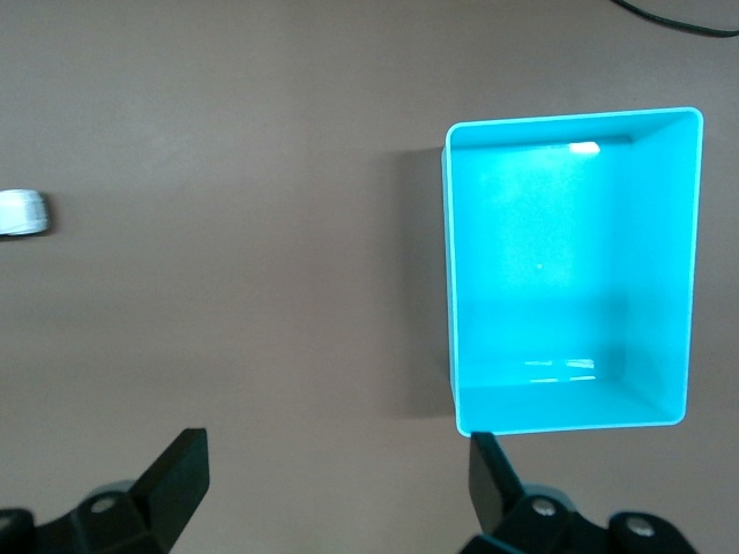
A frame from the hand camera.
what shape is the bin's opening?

it's a rectangle with rounded corners.

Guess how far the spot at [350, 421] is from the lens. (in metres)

approximately 0.579m

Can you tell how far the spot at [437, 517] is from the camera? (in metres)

approximately 0.601m

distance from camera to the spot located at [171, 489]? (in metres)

approximately 0.122m

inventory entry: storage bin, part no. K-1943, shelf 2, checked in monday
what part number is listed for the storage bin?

K-1943

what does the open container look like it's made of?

it looks like smooth, shiny plastic.

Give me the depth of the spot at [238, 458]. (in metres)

approximately 0.590m

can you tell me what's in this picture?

an empty bright blue bin sits on a plain grey-brown surface, with black gripper fingers at the bottom, a whitish object partly in view on the left and a dark cable in the top right corner.

